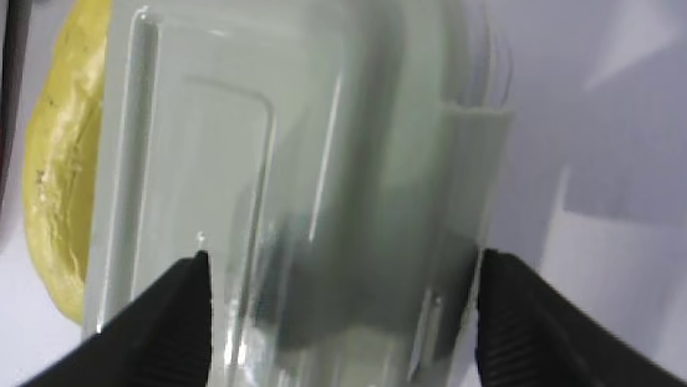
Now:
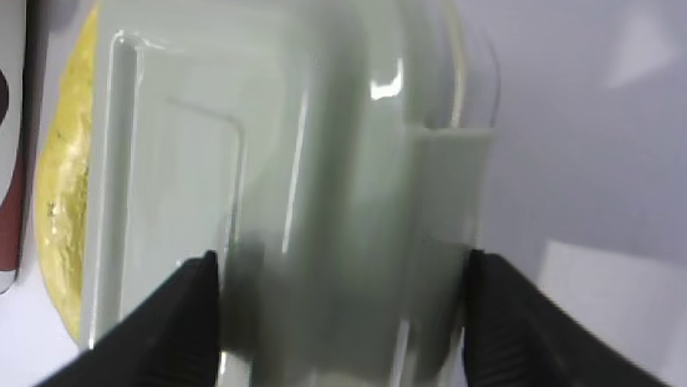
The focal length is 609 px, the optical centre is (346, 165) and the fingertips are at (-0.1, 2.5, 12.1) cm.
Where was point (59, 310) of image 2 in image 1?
[44, 280]
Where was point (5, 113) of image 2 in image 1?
out of view
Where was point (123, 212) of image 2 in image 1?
[139, 185]
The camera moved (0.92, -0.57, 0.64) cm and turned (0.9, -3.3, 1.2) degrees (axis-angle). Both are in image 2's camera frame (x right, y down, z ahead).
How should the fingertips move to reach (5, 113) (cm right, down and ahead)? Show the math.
In image 1: out of view, so can't triangulate
Depth: about 29.3 cm
Right of the camera: about -16.2 cm
Down from the camera: about -2.5 cm
From the fingertips = (right, down, depth) - fingertips = (-16.2, -2.5, 29.3) - (-0.1, 2.5, 12.1) = (-16.1, -5.0, 17.2) cm
Is that point where the fingertips would close? no
